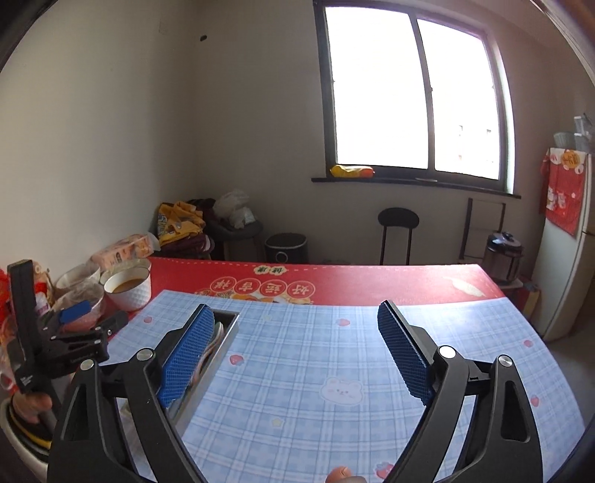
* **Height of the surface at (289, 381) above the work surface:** 0.0 cm
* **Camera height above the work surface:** 31.7 cm
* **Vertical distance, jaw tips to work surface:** 23.5 cm
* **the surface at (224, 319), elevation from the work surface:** 2.7 cm
